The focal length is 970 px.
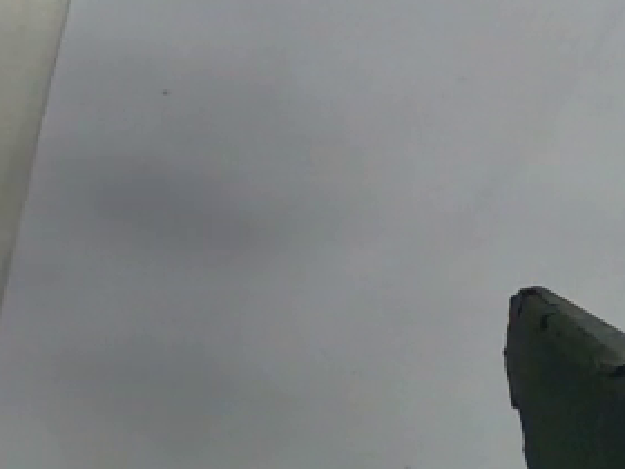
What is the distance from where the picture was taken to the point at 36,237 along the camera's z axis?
0.222 meters

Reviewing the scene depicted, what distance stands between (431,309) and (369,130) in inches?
2.14

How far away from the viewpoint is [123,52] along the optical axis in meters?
0.218

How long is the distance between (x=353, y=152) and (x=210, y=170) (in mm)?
38

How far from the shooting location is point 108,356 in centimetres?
23.6

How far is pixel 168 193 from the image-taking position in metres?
0.231

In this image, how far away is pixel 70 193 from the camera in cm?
22.2

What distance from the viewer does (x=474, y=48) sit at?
0.252 metres

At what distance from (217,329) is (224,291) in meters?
0.010

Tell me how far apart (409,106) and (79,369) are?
10.6cm

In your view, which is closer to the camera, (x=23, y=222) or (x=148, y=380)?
(x=23, y=222)

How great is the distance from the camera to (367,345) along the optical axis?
0.263 m

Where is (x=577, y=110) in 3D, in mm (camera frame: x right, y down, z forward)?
(72, -34, 269)

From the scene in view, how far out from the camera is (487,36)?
0.828ft

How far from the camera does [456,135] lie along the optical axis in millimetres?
257

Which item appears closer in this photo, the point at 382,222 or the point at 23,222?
the point at 23,222

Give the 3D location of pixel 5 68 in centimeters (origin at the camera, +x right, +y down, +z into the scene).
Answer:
(-6.8, -3.7, 20.9)

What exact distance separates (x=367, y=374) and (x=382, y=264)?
31 millimetres

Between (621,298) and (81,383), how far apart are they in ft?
0.522

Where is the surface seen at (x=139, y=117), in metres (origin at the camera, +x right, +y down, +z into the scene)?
(-0.041, -0.027, 0.223)
